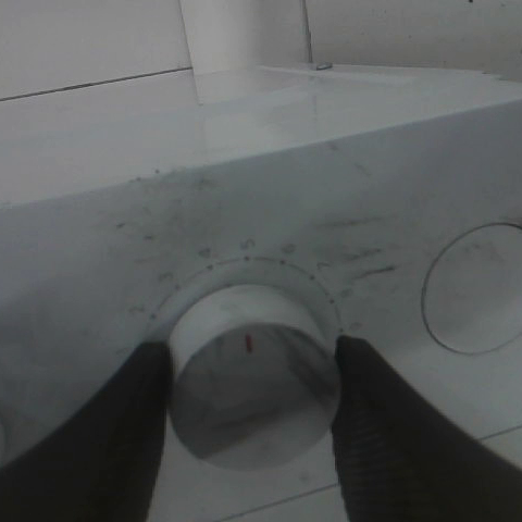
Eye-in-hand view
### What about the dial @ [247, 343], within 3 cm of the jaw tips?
Yep

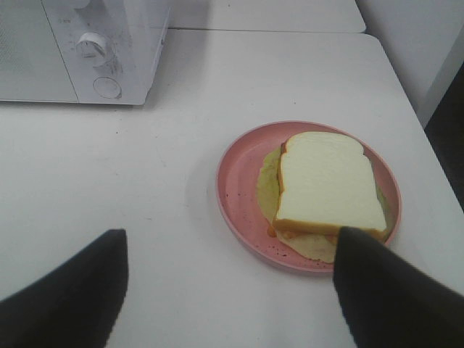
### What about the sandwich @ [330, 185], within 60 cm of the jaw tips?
Yep

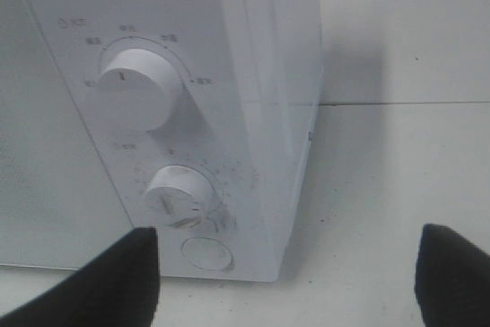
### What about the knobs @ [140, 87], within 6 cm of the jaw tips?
Nope

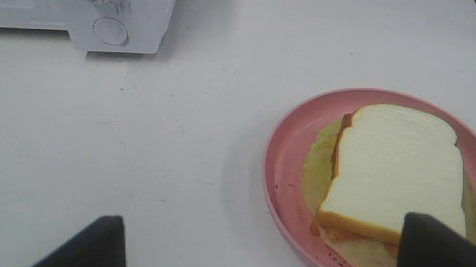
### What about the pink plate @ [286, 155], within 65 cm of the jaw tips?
Yep

